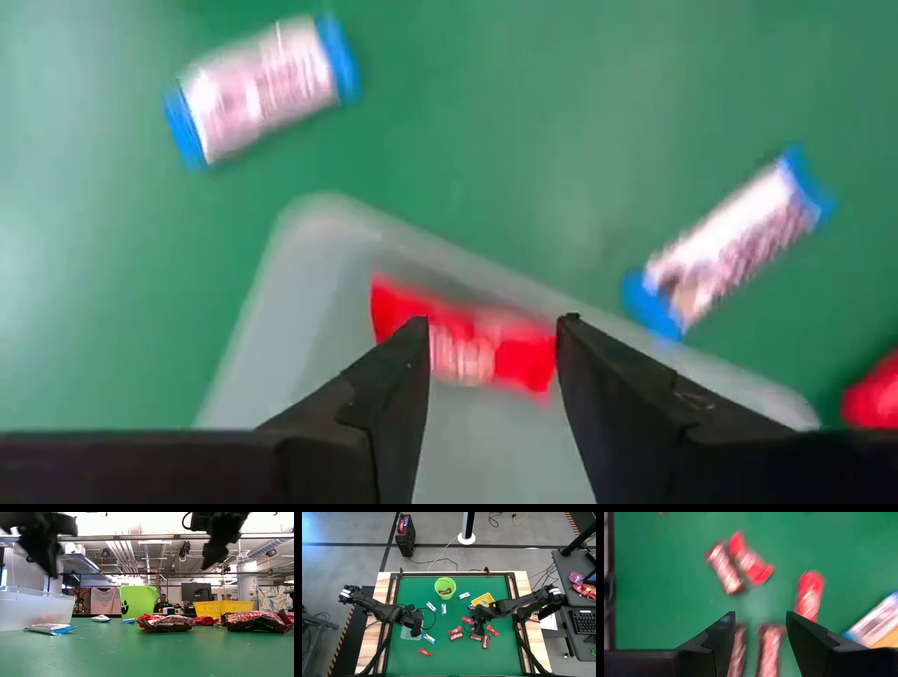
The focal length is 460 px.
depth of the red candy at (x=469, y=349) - 182 mm
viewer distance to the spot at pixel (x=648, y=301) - 202 mm
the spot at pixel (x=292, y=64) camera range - 212 mm
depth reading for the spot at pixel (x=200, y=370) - 225 mm
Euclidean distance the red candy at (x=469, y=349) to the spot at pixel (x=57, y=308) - 216 mm
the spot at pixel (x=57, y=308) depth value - 231 mm
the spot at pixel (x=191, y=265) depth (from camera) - 226 mm
